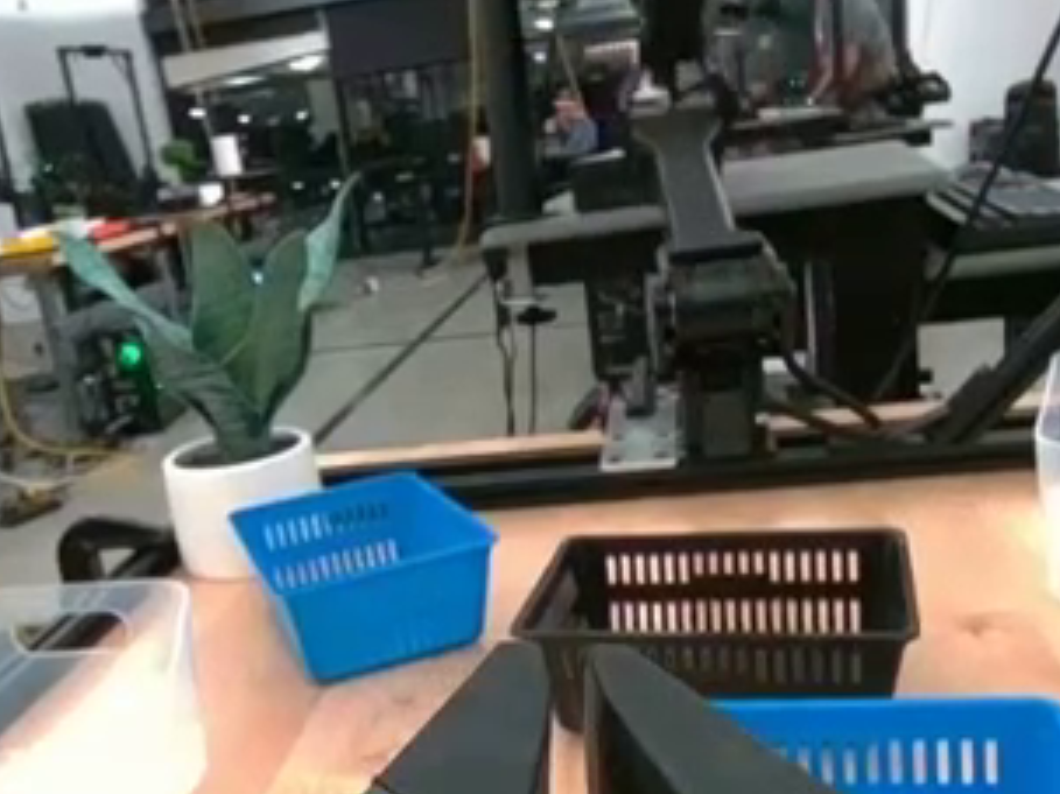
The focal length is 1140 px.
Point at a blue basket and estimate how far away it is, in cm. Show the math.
Position in the image: (355, 585)
Edge pixels: (276, 599), (495, 539)
Size in the image = sqrt((495 - 276)**2 + (599 - 539)**2) = 227 px
Real size ~ 10.8 cm
Depth = focal length * real size / size in the image = 1140 * 10.8 / 227 = 54.2 cm
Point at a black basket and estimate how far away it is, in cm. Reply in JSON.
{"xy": [813, 603], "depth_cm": 51.4}
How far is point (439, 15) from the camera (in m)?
4.816
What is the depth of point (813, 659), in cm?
44.3
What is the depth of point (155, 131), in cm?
527.1
